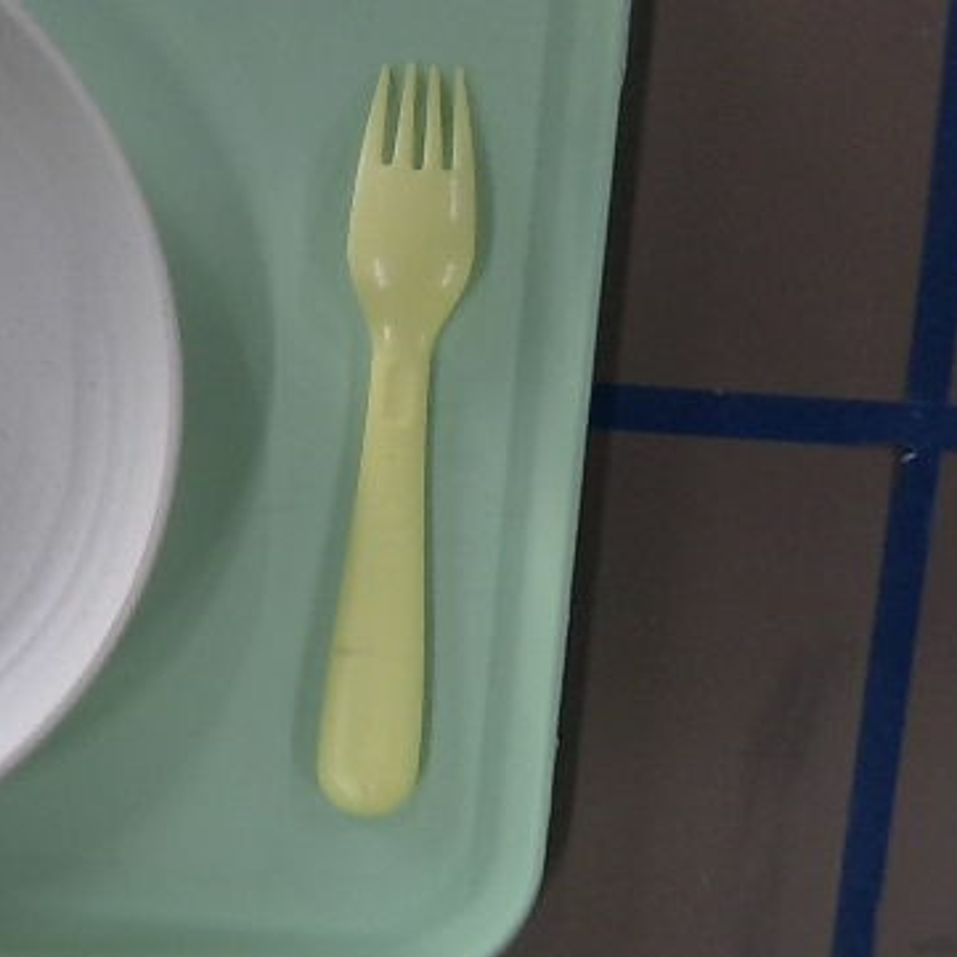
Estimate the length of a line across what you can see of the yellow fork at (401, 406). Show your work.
Real span: about 14.9 cm
Opposite edges: (378, 815), (418, 111)
Span in pixels = sqrt((418 - 378)^2 + (815 - 111)^2) = 705 px
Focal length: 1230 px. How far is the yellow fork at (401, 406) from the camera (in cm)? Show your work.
Depth = focal length * real span / span in pixels = 1230 * 14.9 / 705 = 26.0 cm
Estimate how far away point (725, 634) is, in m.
0.272
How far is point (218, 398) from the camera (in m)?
0.265
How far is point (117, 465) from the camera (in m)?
0.256
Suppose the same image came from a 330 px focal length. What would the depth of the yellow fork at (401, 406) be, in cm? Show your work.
Depth = focal length * real span / span in pixels = 330 * 14.9 / 705 = 7.0 cm
